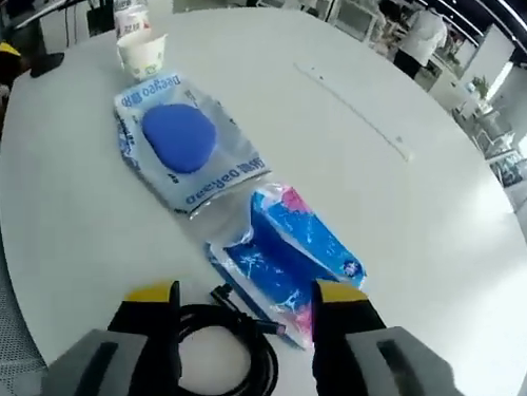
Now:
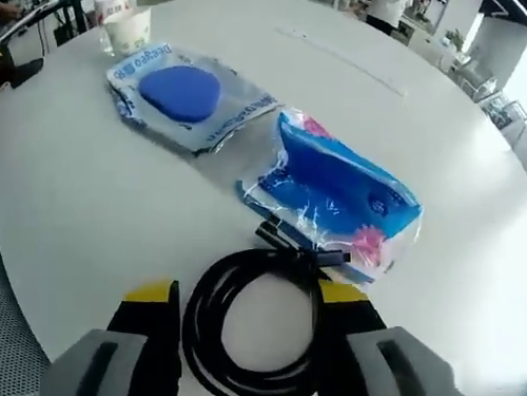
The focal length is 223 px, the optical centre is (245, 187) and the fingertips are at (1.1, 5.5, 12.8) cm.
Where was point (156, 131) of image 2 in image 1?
[146, 179]
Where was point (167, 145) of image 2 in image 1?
[154, 193]
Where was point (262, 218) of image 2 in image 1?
[222, 280]
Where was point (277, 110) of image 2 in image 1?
[259, 179]
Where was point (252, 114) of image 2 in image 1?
[234, 180]
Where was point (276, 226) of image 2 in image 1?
[228, 293]
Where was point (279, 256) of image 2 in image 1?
[227, 315]
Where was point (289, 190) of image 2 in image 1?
[248, 262]
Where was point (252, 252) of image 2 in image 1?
[205, 308]
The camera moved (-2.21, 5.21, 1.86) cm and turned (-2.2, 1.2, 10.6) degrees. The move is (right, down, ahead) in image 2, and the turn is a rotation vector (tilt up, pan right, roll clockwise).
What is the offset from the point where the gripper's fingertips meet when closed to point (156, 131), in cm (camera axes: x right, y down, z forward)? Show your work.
In image 1: (146, 179)
Lens distortion: too large to triangulate
Depth ≈ 18.7 cm
Right of the camera ≈ -8.1 cm
Down from the camera ≈ -5.1 cm
From the fingertips = (right, down, depth) - fingertips = (-8.1, -5.1, 18.7) - (1.1, 5.5, 12.8) = (-9.2, -10.6, 5.9) cm
Between the fingers? no
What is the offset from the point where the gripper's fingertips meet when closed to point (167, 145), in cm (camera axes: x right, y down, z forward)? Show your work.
In image 1: (154, 193)
Lens distortion: small
Without the rotation = (154, 193) rotated by (2.2, -1.2, -10.6) degrees = (151, 202)
Parallax in y = 202 - 145 = 57 px
Pixels from centre = 202 - 187 = 15 px
Depth = (focal length × move down - pixels from centre × move ahead) / parallax = (223 × 5.21 - 15 × 1.86) / 57 = (1161.83 - 27.9) / 57 = 1133.93 / 57 = 19.9 cm
Right of the camera ≈ -7.4 cm
Down from the camera ≈ -4.0 cm
From the fingertips = (right, down, depth) - fingertips = (-7.4, -4.0, 19.9) - (1.1, 5.5, 12.8) = (-8.5, -9.5, 7.1) cm
Between the fingers? no
